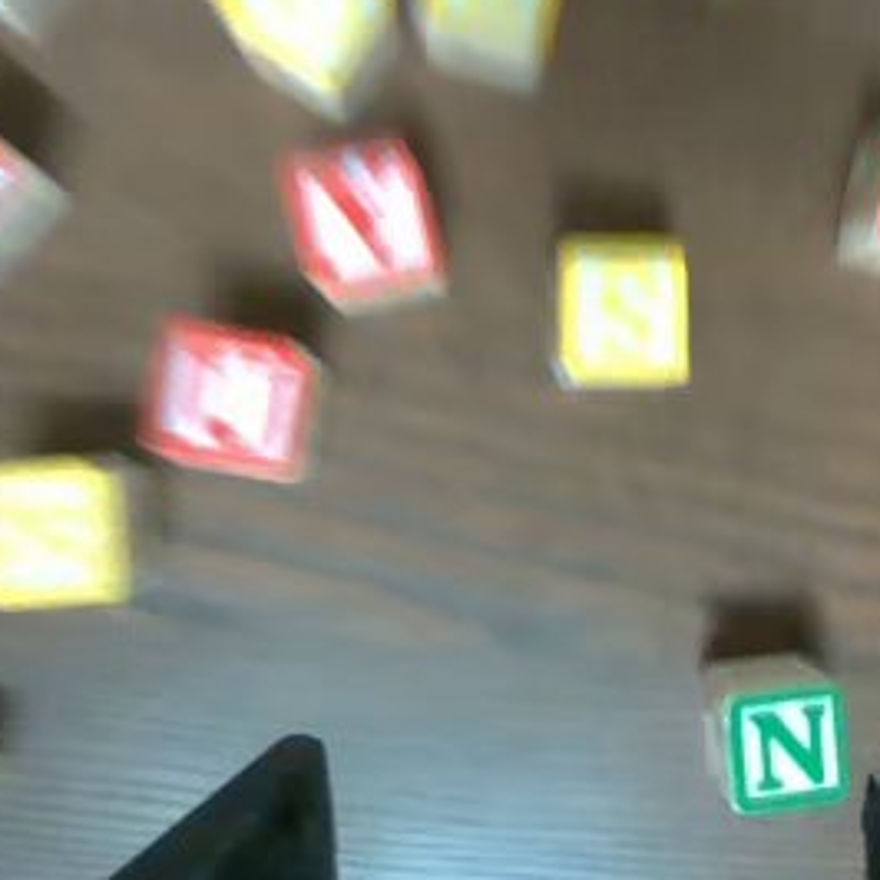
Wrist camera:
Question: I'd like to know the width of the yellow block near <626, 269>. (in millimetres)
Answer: Close to 30 mm.

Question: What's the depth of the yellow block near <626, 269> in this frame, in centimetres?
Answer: It's 25.8 cm away.

